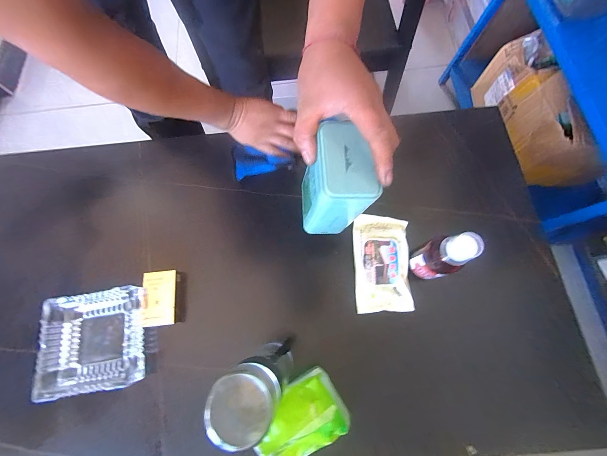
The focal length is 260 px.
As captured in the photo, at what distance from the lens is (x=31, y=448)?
15.12 inches

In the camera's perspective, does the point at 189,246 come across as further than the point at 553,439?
Yes

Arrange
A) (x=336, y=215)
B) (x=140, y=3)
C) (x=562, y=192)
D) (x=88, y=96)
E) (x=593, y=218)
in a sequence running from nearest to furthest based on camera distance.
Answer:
1. (x=336, y=215)
2. (x=140, y=3)
3. (x=593, y=218)
4. (x=562, y=192)
5. (x=88, y=96)

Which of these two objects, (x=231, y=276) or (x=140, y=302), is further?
(x=231, y=276)

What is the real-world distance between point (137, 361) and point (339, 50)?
513mm

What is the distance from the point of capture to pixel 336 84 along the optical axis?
244 millimetres

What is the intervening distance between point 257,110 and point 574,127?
2.552 ft

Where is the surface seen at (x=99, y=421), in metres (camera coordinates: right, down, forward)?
(-0.330, 0.313, 0.416)

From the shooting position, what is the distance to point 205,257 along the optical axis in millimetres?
751

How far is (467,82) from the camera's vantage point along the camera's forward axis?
3.245 feet

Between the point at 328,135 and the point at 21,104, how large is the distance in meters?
1.685

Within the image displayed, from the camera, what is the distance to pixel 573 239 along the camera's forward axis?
774mm

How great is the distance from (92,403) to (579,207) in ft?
4.143

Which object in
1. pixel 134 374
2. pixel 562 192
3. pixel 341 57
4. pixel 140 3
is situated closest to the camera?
pixel 341 57

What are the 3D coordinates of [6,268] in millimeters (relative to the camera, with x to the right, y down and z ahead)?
(-592, 81, 511)

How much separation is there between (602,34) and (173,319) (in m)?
1.327

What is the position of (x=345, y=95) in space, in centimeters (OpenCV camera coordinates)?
(3.9, -12.5, 24.1)

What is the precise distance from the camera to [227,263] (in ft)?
2.545

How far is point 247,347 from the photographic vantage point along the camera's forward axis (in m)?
0.714

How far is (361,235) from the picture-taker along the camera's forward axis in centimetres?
44.0

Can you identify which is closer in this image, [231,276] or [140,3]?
[140,3]

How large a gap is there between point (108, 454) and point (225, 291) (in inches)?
15.94

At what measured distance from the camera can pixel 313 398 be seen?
34.3 cm
